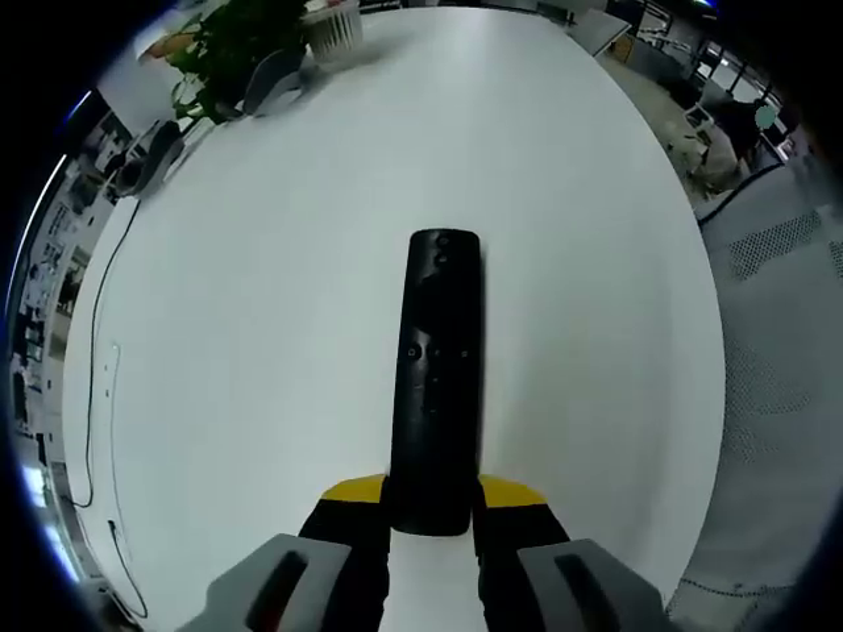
narrower than 0.9 inches, the remote at [436, 375]?
No.
Which of the two, the table at [237, 342] or the remote at [436, 375], is further from the camera?
The table.
How far off is the table at [237, 342] from the remote at [436, 375], in inches? Round it. Don't use digits.
Five inches.
